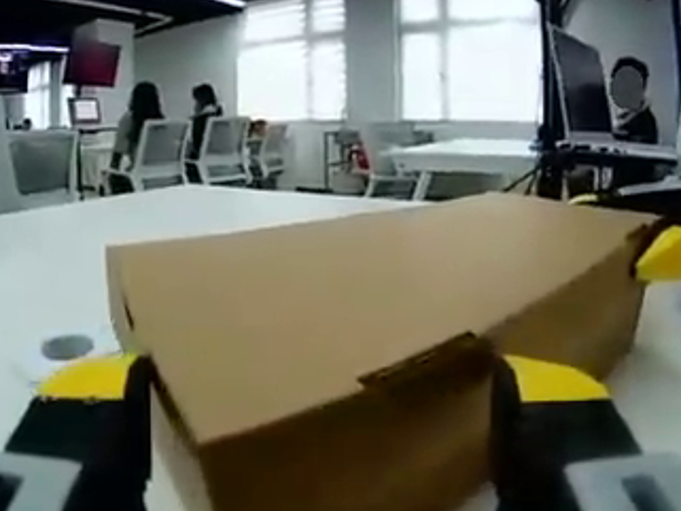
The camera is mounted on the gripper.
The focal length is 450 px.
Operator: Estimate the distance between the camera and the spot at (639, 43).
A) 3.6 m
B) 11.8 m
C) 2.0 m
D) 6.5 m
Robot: A
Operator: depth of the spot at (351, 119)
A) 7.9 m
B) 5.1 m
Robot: B
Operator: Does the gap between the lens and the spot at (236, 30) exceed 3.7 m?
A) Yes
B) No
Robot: A
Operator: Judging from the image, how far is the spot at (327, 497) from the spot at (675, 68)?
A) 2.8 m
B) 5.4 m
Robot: B
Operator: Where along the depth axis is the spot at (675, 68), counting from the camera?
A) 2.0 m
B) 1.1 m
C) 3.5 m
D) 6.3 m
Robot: C
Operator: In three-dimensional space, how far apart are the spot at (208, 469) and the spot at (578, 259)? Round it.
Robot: 0.2 m
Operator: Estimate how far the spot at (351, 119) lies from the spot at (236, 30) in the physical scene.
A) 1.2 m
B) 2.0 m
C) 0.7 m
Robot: B
